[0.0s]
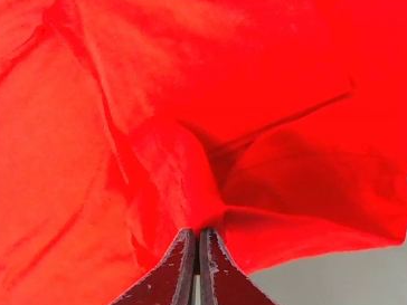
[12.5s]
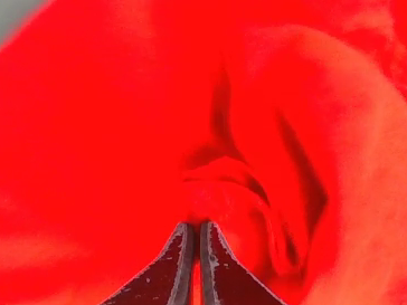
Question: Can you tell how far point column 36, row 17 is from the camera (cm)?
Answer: 16.5

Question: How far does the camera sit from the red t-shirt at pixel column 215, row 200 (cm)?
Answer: 17.6

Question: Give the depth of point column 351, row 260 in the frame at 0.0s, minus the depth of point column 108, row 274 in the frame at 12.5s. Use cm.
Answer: 6.4

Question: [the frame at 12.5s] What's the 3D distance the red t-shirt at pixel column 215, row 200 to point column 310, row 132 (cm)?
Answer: 4.6

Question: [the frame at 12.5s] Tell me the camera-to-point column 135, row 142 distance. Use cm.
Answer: 17.7

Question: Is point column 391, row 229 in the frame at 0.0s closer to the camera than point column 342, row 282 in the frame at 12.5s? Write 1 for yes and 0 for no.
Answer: 0

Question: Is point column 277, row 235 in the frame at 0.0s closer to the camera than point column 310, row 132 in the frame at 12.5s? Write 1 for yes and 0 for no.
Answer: 0

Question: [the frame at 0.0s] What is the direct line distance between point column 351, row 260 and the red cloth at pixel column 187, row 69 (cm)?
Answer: 15.6

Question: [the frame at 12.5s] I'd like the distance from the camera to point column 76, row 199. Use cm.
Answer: 17.9

